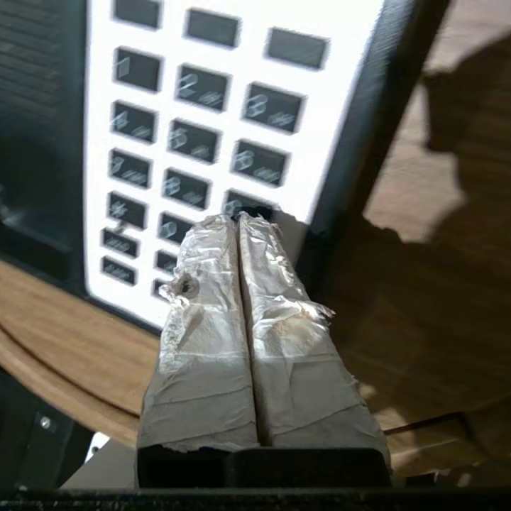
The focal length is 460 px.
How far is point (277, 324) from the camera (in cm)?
9.0
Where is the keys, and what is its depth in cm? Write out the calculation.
Location: (193, 134)
Endpoints: (169, 133), (215, 148)
Apparent size = sqrt((215 - 169)^2 + (148 - 133)^2) = 48 px
Actual size: about 1.5 cm
Depth = focal length * actual size / apparent size = 460 * 1.5 / 48 = 14.4 cm
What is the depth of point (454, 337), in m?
0.16
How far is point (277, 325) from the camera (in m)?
0.09
